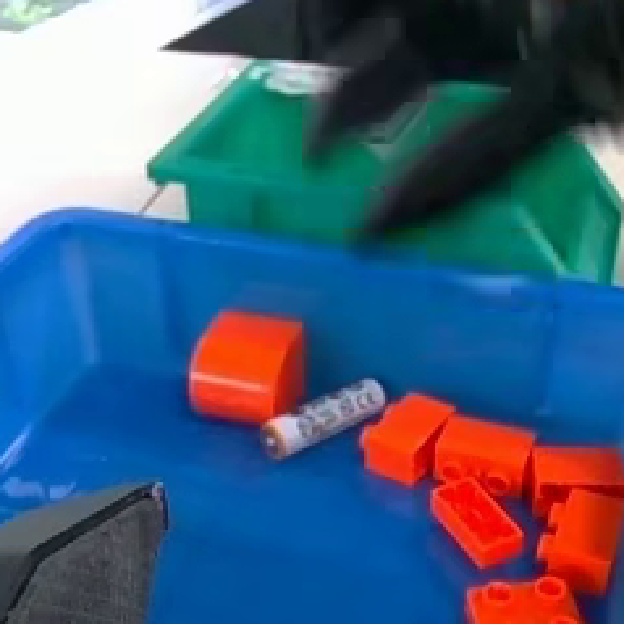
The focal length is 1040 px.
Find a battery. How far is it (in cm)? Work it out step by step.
Pixel: (342, 410)
Edges: (263, 446), (381, 390)
Span in the image = sqrt((381 - 263)^2 + (446 - 390)^2) = 131 px
True span ≈ 4.5 cm
Depth = focal length * true span / span in the image = 1040 * 4.5 / 131 = 35.7 cm
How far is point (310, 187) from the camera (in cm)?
35.4
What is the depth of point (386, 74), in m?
0.31
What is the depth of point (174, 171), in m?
0.36
